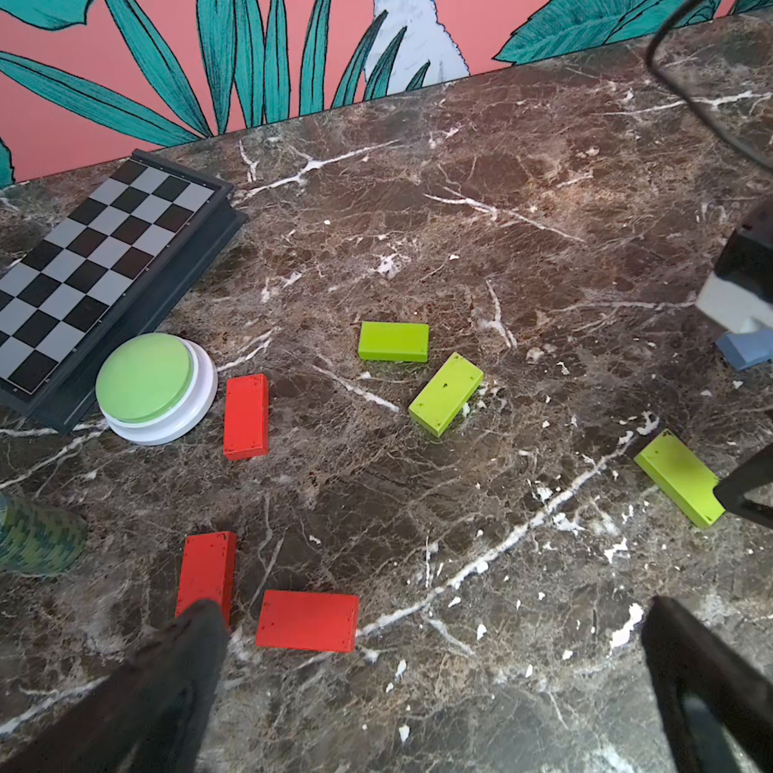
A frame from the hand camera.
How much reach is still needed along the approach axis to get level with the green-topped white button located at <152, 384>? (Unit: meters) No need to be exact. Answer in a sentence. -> Along the tool axis, the green-topped white button located at <152, 384> sits beyond the tool tip by 0.23 m.
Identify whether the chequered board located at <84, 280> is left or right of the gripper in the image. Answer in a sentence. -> With respect to the fingers, the chequered board located at <84, 280> is located on the left.
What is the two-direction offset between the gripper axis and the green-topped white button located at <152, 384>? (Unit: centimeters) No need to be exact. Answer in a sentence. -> The sideways and vertical offset from the gripper's axis to the green-topped white button located at <152, 384> is 21 cm to the left and 7 cm down.
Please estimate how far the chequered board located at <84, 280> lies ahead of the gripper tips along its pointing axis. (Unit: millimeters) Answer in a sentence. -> Depth-wise, along the approach, the chequered board located at <84, 280> lies in front of the fingers by 304 mm.
